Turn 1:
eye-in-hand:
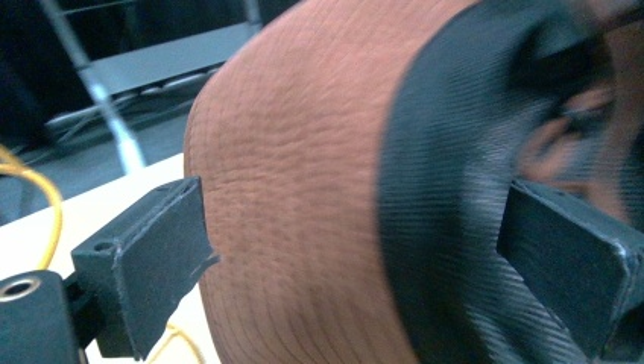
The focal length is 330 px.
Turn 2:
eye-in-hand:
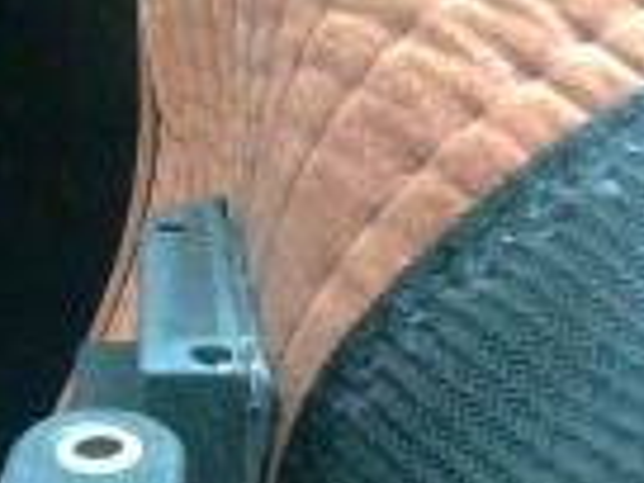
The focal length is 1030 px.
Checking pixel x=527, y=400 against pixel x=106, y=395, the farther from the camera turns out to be pixel x=106, y=395.
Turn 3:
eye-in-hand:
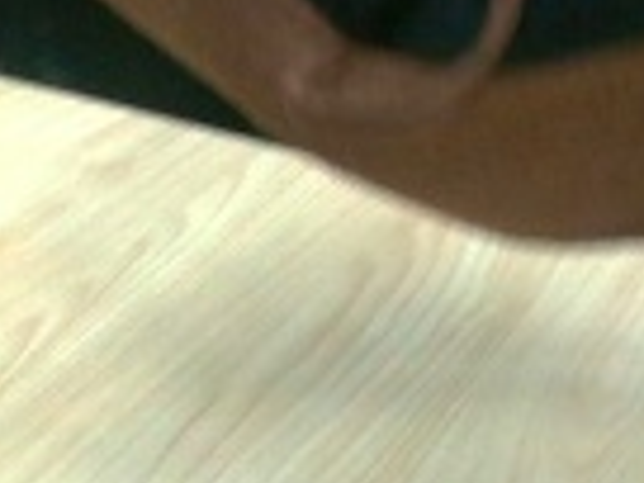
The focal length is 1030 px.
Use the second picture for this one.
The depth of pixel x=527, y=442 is 6.8 centimeters.
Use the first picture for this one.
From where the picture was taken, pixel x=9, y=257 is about 35.0 centimeters away.
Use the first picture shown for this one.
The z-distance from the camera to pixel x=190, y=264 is 9.0 centimeters.
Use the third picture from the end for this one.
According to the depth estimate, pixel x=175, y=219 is 8.2 centimeters from the camera.
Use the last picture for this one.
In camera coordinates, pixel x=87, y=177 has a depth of 57.6 centimeters.
